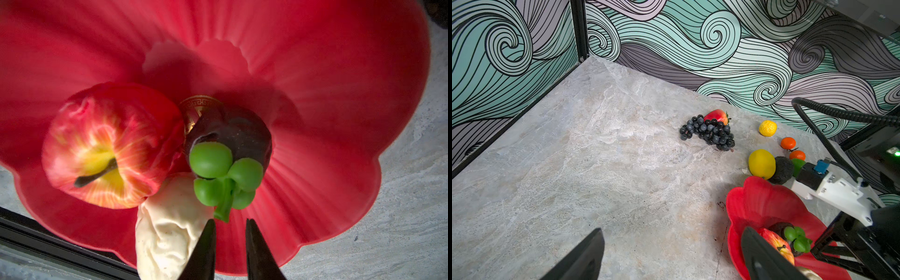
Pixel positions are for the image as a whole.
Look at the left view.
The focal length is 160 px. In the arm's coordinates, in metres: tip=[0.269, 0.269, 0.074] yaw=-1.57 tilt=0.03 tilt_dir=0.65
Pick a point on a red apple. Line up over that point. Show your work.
Red apple: at (111, 145)
Where the gripper would land: (229, 161)
Gap right in the image ≈ -0.056 m
Gap up in the image ≈ 0.050 m
Image right, in the arm's axes = (cos(yaw), sin(yaw)) = (cos(-1.57), sin(-1.57)) = (0.001, -1.000)
Image up, in the arm's axes = (-sin(yaw), cos(yaw)) = (1.000, 0.001)
Move = gap right × image right + gap up × image up = -0.056 × (0.001, -1.000) + 0.050 × (1.000, 0.001) = (0.050, 0.056) m
Goal = tip + move = (0.269, 0.269) + (0.050, 0.056) = (0.319, 0.325) m
Distance to move = √(0.050² + 0.056²) = 0.075 m
Lined up before moving (within 0.02 m)? 0.075 ≥ 0.02, so no
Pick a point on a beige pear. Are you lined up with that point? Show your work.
Beige pear: at (167, 230)
Where the gripper would land: (229, 161)
Gap right in the image ≈ -0.041 m
Gap up in the image ≈ -0.012 m
Image right, in the arm's axes = (cos(yaw), sin(yaw)) = (cos(-1.57), sin(-1.57)) = (0.001, -1.000)
Image up, in the arm's axes = (-sin(yaw), cos(yaw)) = (1.000, 0.001)
Move = gap right × image right + gap up × image up = -0.041 × (0.001, -1.000) + (-0.012) × (1.000, 0.001) = (-0.012, 0.041) m
Goal = tip + move = (0.269, 0.269) + (-0.012, 0.041) = (0.257, 0.310) m
Distance to move = √((-0.012)² + 0.041²) = 0.043 m
Lined up (within 0.02 m)? 0.043 ≥ 0.02, so no
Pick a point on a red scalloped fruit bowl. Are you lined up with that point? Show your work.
Red scalloped fruit bowl: at (315, 72)
Where the gripper would land: (229, 161)
Gap right in the image ≈ 0.055 m
Gap up in the image ≈ 0.078 m
Image right, in the arm's axes = (cos(yaw), sin(yaw)) = (cos(-1.57), sin(-1.57)) = (0.001, -1.000)
Image up, in the arm's axes = (-sin(yaw), cos(yaw)) = (1.000, 0.001)
Move = gap right × image right + gap up × image up = 0.055 × (0.001, -1.000) + 0.078 × (1.000, 0.001) = (0.078, -0.055) m
Goal = tip + move = (0.269, 0.269) + (0.078, -0.055) = (0.347, 0.214) m
Distance to move = √(0.078² + (-0.055)²) = 0.095 m
Lined up (within 0.02 m)? 0.095 ≥ 0.02, so no
